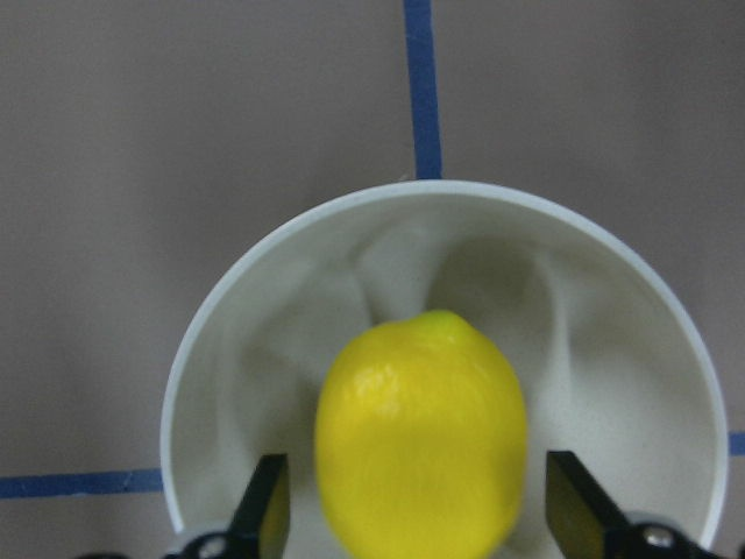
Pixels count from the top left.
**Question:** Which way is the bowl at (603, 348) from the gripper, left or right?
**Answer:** right

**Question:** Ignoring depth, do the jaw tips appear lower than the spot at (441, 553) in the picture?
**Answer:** no

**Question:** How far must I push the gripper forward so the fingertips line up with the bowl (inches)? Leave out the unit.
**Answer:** 1.6

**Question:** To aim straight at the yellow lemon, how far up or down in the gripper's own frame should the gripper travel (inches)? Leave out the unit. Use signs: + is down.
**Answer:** -0.7

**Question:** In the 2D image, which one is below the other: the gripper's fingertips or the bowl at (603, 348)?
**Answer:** the gripper's fingertips

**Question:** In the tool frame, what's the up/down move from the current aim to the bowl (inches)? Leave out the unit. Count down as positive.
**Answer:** -1.1

